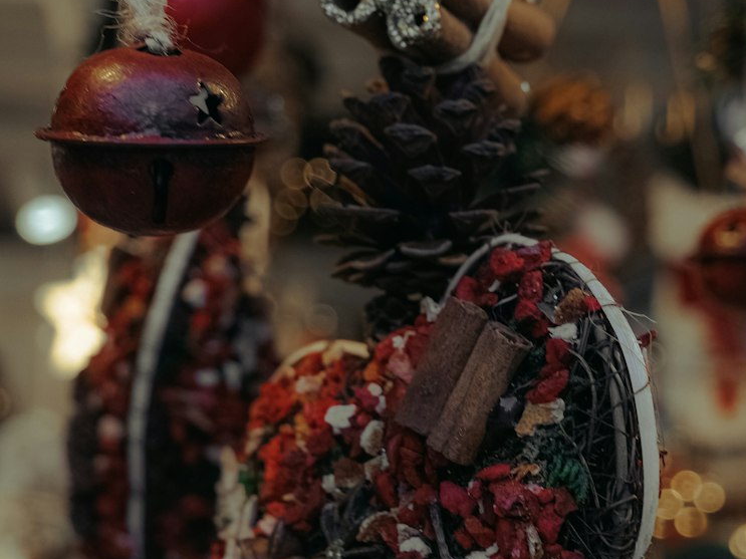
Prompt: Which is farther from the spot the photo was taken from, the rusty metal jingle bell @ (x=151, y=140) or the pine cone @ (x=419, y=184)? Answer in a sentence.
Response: I'd go with the pine cone.

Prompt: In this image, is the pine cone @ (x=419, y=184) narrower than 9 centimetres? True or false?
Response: true

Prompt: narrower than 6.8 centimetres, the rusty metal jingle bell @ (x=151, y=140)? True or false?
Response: true

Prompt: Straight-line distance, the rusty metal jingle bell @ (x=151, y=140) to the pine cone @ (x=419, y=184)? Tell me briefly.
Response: roughly 10.3 centimetres

